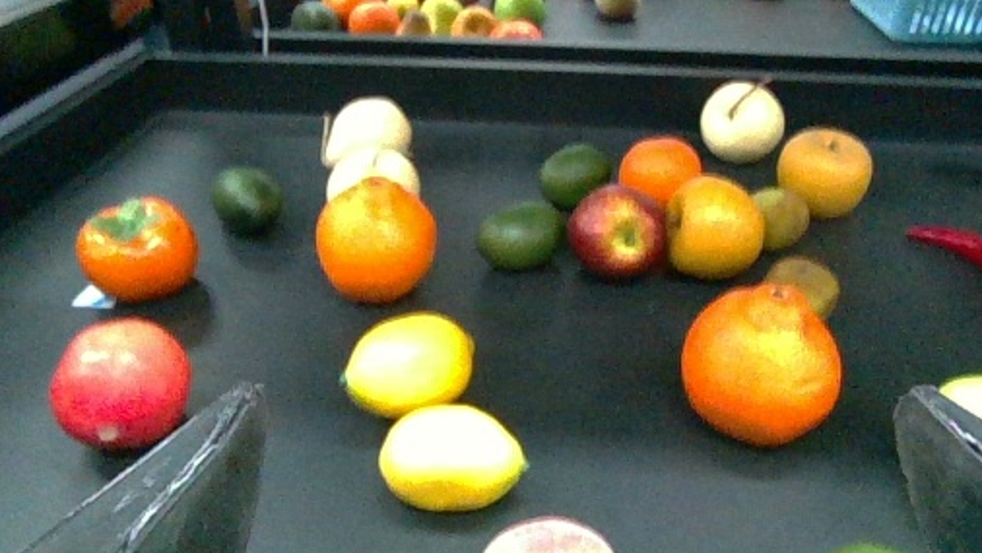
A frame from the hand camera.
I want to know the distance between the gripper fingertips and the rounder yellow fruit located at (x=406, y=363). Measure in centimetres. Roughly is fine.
about 42 cm
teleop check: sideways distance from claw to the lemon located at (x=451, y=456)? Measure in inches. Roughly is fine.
left 2 in
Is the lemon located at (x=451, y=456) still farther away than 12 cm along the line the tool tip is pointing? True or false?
true
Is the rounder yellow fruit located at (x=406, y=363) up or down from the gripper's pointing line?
down
